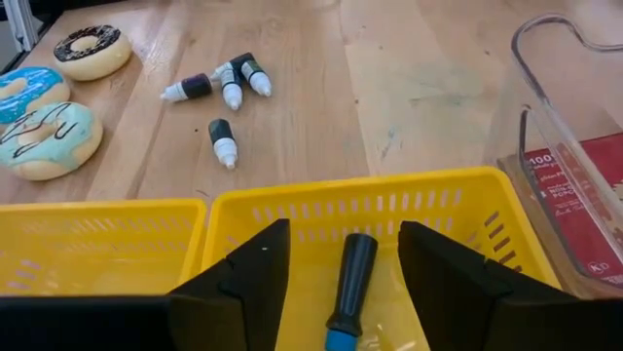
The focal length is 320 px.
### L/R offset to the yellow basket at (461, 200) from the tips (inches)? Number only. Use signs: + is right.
+3

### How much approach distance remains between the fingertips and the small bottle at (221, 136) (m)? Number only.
0.16

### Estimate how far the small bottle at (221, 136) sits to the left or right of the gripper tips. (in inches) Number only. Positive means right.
-3

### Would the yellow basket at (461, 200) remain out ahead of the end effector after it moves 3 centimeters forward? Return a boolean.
true

